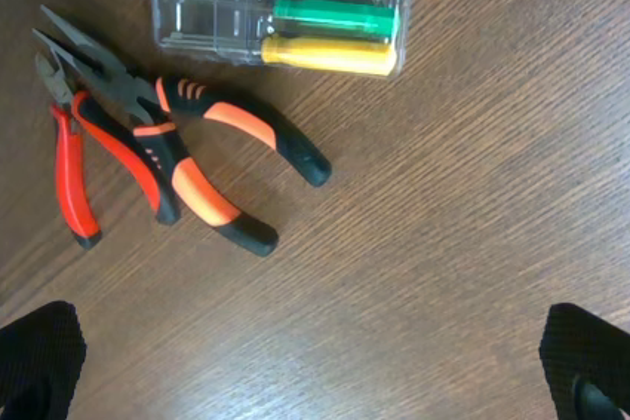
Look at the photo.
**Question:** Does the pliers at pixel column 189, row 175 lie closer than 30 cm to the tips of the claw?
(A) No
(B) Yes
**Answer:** (B)

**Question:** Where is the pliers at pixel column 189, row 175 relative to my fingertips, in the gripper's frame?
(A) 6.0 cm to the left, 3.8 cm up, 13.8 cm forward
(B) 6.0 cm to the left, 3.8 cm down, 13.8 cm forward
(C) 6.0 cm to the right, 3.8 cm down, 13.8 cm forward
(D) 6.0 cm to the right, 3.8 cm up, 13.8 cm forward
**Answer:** (B)

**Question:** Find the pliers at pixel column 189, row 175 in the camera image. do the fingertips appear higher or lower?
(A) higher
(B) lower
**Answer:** (B)

